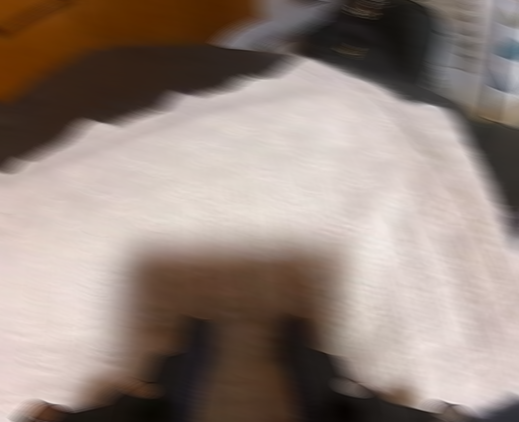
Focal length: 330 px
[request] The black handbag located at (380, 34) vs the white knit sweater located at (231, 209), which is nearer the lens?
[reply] white knit sweater
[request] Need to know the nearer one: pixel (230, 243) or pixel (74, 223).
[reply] pixel (230, 243)
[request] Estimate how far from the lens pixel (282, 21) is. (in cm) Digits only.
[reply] 55.7
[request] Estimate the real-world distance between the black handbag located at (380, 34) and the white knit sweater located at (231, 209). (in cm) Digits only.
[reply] 57.0
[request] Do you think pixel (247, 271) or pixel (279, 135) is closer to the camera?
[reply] pixel (247, 271)
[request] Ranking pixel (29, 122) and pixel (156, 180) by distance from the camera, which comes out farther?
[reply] pixel (29, 122)
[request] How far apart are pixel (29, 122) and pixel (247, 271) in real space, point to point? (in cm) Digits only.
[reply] 37.5
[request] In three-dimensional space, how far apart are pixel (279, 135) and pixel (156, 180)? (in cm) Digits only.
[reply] 7.2
